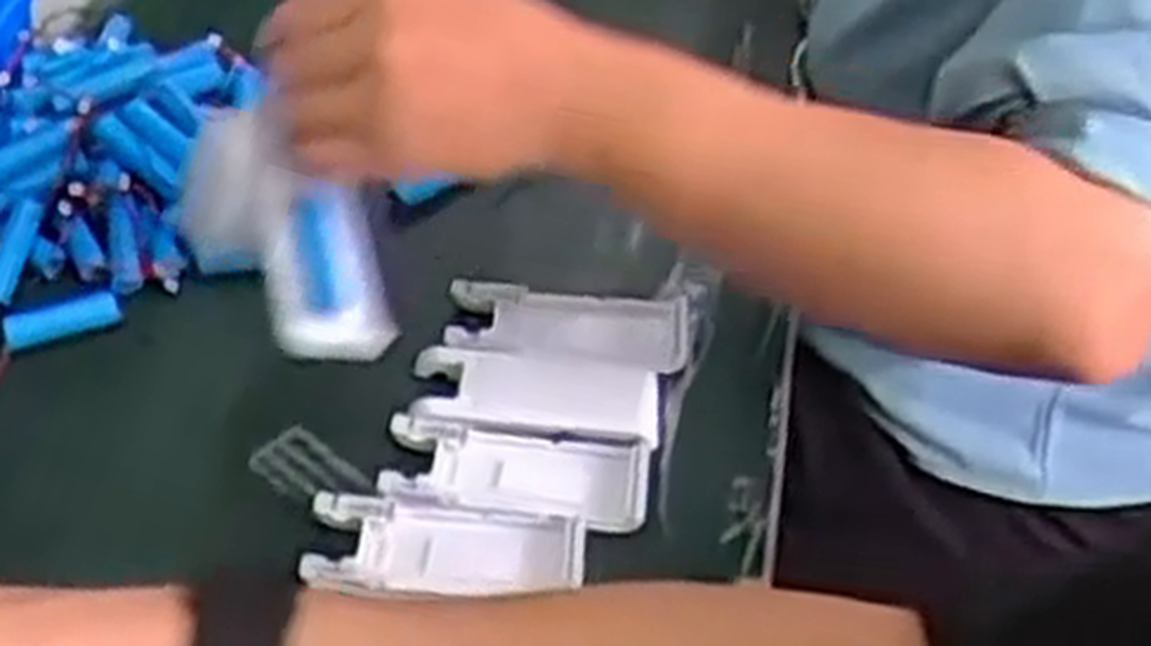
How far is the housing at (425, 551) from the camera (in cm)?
61.1
